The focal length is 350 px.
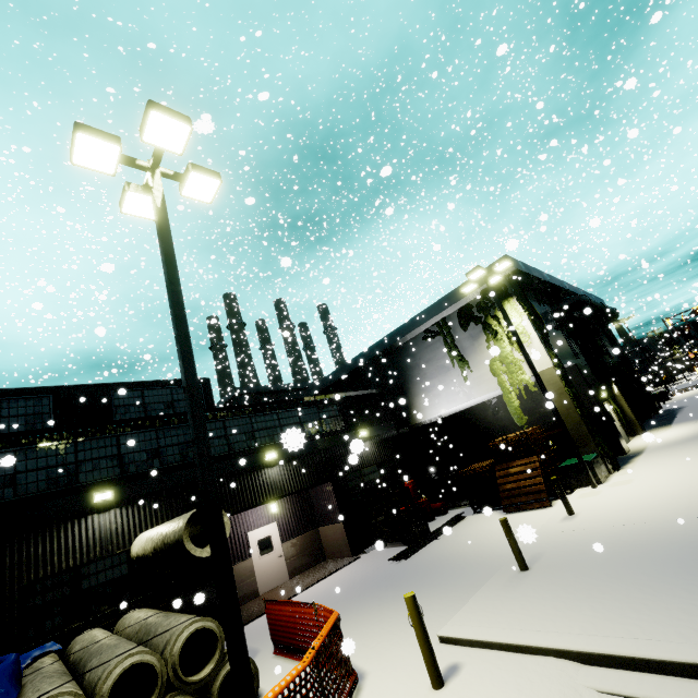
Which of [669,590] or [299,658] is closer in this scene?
[669,590]

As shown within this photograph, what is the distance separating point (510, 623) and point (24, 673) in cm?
1014

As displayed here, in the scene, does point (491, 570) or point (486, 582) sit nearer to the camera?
point (486, 582)

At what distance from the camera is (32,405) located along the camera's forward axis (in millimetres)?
13719

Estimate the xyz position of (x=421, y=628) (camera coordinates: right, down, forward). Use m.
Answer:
(1.20, 4.65, 5.80)

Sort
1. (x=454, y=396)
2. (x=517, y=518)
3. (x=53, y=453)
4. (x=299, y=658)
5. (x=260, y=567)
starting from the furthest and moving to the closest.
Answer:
(x=454, y=396)
(x=260, y=567)
(x=517, y=518)
(x=53, y=453)
(x=299, y=658)

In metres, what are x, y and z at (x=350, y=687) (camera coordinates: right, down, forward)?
(0.03, 5.78, 5.96)

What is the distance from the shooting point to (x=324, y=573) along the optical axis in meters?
14.8

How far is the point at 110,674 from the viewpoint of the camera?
589 cm

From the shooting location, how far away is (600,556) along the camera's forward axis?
774cm

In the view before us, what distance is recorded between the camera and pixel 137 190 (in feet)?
22.7

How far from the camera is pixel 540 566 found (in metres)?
8.26

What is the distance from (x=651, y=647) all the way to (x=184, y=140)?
34.7 feet

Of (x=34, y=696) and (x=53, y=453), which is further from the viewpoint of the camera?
(x=53, y=453)

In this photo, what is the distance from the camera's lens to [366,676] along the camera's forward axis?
6.55 metres

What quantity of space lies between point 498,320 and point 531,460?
7213 mm

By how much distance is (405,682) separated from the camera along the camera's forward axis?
6004 mm

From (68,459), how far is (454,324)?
59.9 ft

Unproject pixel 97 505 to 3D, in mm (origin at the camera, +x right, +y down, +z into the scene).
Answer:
(-8030, 4999, 11148)

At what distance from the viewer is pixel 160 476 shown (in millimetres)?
12617

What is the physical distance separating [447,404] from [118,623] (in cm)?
1688

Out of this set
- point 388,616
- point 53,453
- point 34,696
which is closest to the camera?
point 34,696

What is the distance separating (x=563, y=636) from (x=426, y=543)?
884 cm
